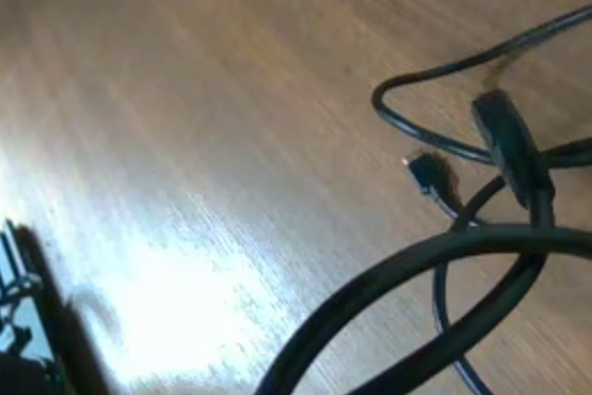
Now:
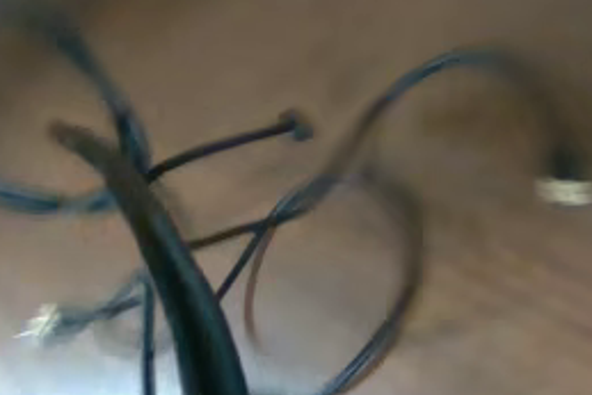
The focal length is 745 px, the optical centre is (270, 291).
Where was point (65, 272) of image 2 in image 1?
[185, 114]
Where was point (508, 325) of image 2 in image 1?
out of view
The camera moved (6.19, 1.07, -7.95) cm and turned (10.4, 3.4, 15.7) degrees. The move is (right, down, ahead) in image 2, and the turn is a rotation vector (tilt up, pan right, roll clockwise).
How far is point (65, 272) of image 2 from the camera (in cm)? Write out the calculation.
In image 1: (185, 114)
Lens distortion: small
Without the rotation = (185, 114) rotated by (-10.4, -3.4, -15.7) degrees = (117, 285)
Shift in x = 117 - 65 = 52 px
Pixels from centre = 117 - 270 = -153 px
Depth = (focal length * move right - pixels from centre * move ahead) / shift = (745 * 6.19 - (-153) * (-7.95)) / 52 = (4611.55 - 1216.35) / 52 = 3395.2 / 52 = 65.3 cm
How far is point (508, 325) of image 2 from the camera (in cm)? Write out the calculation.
In image 1: out of view, so can't triangulate
Depth by eye: about 37.1 cm
